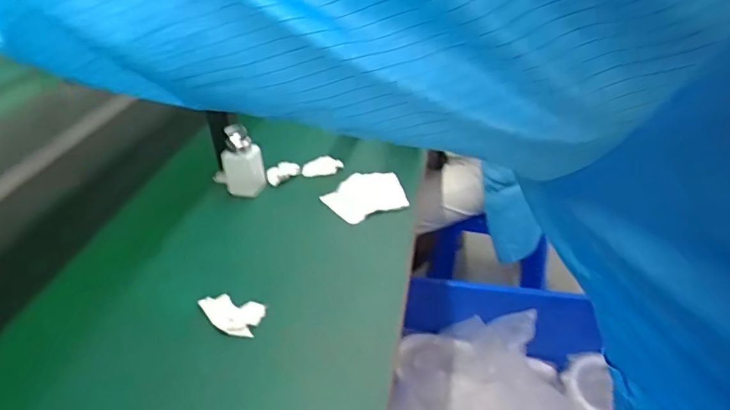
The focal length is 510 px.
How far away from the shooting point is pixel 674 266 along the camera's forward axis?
23.1 cm

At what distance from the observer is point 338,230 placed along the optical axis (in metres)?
0.81

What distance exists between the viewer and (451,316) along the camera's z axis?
131.1 centimetres

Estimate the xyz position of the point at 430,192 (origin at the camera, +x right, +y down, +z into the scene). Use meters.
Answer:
(0.161, -0.031, 1.244)

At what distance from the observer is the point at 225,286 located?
712 mm

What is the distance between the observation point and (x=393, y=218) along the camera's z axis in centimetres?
82.6

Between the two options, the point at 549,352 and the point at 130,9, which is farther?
the point at 549,352

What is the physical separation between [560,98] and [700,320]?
15.7 cm

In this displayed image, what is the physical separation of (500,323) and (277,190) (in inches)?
25.10

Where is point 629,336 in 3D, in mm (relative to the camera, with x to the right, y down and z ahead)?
(161, 80, 308)

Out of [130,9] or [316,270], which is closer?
[130,9]

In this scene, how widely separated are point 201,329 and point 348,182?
371 mm

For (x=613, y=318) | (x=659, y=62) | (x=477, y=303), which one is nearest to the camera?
(x=659, y=62)

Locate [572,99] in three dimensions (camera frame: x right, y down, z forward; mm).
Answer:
(66, -33, 160)

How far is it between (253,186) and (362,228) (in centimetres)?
22.6

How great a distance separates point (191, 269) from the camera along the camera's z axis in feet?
2.46

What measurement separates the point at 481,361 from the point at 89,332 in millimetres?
831

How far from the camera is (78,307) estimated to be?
0.68 metres

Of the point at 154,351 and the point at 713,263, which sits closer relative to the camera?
the point at 713,263

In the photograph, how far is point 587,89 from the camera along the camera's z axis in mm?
157

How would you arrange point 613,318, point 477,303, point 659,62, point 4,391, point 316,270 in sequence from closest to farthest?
point 659,62, point 613,318, point 4,391, point 316,270, point 477,303

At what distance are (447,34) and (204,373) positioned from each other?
1.854 ft

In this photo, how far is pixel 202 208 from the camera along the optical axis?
882 mm
